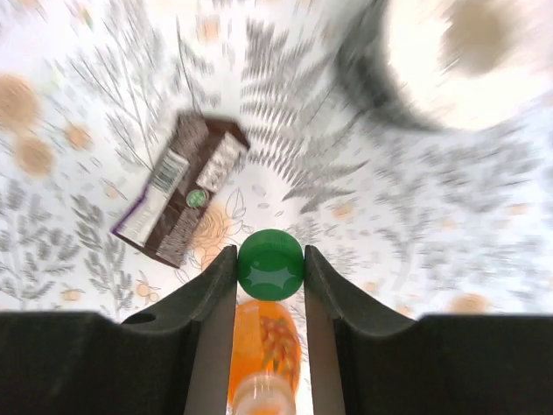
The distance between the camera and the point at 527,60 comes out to 17.9 cm.
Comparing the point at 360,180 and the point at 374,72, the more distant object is the point at 360,180.
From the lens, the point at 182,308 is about 8.1 cm away.
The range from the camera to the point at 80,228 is 28.3 cm.
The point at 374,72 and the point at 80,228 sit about 25.5 cm from each other.
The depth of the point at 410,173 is 29.7 cm.
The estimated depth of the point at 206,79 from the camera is 26.8 cm.
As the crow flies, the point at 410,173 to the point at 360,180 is 4.5 cm.
